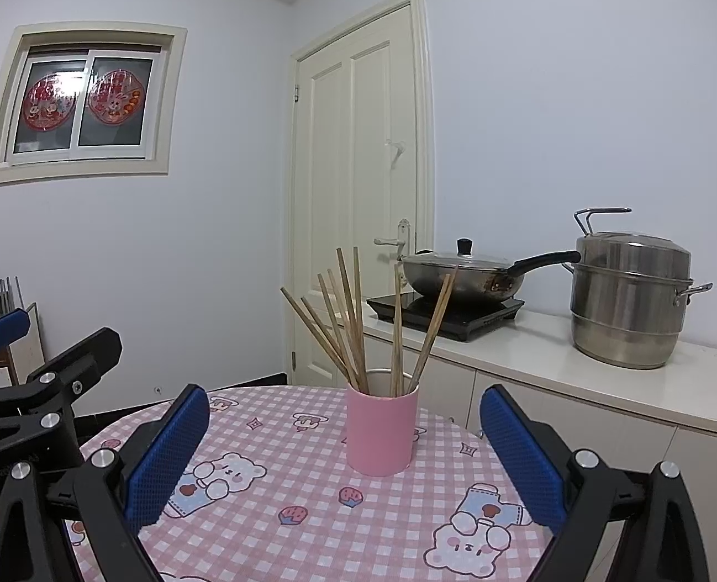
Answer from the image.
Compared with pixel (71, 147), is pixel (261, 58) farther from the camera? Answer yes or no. yes
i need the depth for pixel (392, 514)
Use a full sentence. The range from the camera to pixel (392, 514) is 0.29 metres.
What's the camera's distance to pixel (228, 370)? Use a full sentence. Pixel (228, 370) lies at roughly 1.76 metres from the camera.
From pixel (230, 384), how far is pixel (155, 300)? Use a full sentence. distance from pixel (230, 384) to pixel (155, 300) is roughly 0.63 metres
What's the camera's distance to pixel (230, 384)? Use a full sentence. The camera is separated from pixel (230, 384) by 1.77 metres.
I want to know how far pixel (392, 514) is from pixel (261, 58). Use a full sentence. Pixel (392, 514) and pixel (261, 58) sit about 2.12 metres from each other.
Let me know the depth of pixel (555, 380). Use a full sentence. From the lens, pixel (555, 380) is about 0.45 metres away.
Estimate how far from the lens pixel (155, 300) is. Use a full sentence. From where the picture was taken, pixel (155, 300) is about 1.45 metres away.
